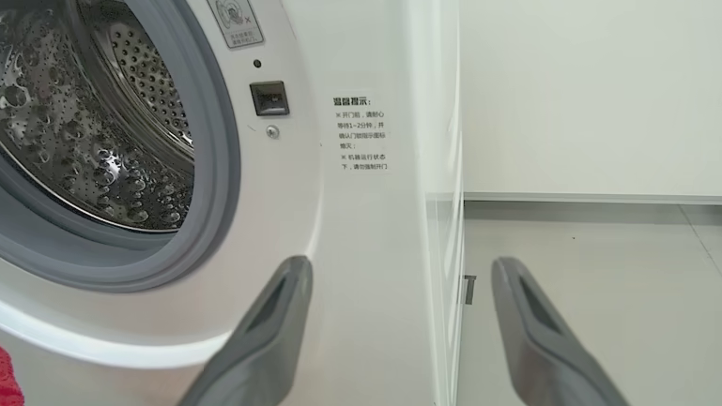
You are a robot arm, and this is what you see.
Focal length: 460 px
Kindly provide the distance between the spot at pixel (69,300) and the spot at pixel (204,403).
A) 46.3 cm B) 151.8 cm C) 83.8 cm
A
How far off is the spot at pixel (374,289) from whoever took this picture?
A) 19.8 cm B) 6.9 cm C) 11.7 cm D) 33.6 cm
D
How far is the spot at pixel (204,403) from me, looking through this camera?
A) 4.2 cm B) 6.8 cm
B
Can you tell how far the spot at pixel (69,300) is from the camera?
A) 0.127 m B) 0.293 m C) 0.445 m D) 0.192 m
C
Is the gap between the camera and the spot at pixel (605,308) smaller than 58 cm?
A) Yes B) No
B
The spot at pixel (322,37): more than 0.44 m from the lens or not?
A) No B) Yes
A
